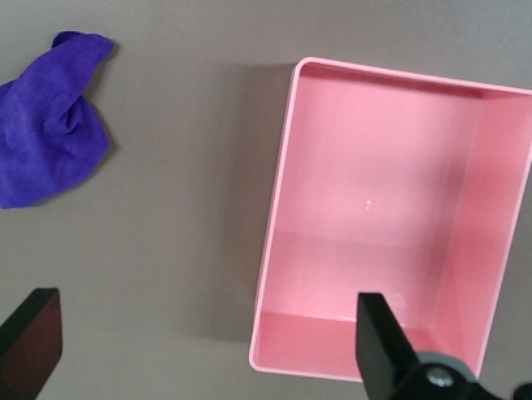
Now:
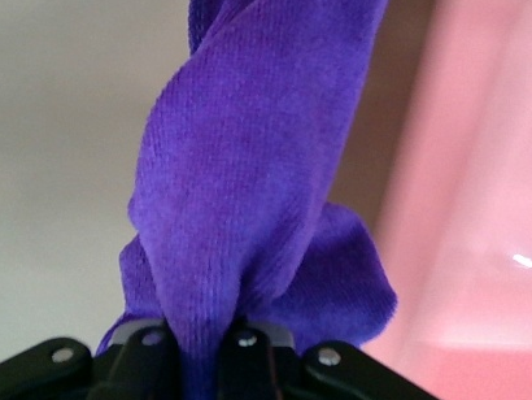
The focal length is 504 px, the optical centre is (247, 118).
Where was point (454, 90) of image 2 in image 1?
[299, 127]
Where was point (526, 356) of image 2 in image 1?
hidden
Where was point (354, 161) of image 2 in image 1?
[244, 168]
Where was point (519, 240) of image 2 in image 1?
[353, 233]
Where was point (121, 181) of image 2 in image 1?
[108, 170]
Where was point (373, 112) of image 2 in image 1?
[253, 137]
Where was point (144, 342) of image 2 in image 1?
on the gripper
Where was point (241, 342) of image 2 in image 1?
on the gripper
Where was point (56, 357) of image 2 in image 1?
on the gripper
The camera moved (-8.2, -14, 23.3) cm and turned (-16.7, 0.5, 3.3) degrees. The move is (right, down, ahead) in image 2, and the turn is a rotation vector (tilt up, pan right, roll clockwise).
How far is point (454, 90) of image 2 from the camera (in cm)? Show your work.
Match in image 1: (299, 127)
Lens distortion: small
Corrected for the turn = (299, 127) rotated by (16.7, -0.5, -3.3) degrees = (293, -26)
Shift in x = 293 - 454 = -161 px
Pixels from centre = 293 - 247 = 46 px
Depth = (focal length * move right - pixels from centre * move ahead) / shift = (504 * (-8.2) - 46 * 23.3) / (-161) = (-4132.8 - 1071.8) / (-161) = -5204.6 / (-161) = 32.3 cm
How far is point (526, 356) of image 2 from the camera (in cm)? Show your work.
Match in image 1: hidden, so can't triangulate
Depth by eye ≈ 41.4 cm
